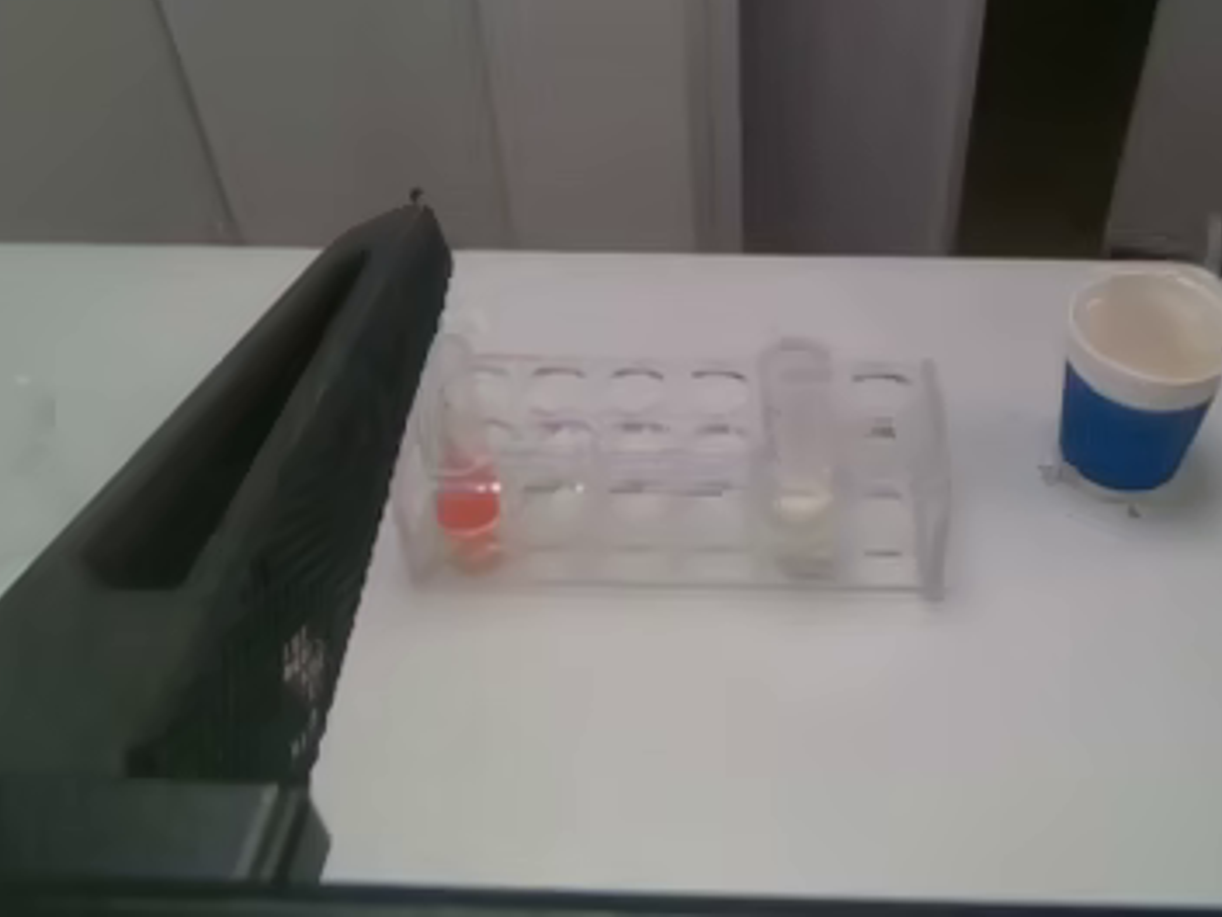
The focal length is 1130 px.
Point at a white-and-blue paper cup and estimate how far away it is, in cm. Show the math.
Position in the image: (1150, 321)
Edges: (1135, 490), (1155, 269)
Size in pixels = sqrt((1155 - 1135)^2 + (490 - 269)^2) = 222 px
Physical size: about 10.4 cm
Distance = focal length * physical size / size in pixels = 1130 * 10.4 / 222 = 52.9 cm
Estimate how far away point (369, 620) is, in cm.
48.8
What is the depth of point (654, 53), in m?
1.14
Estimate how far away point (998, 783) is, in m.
0.43
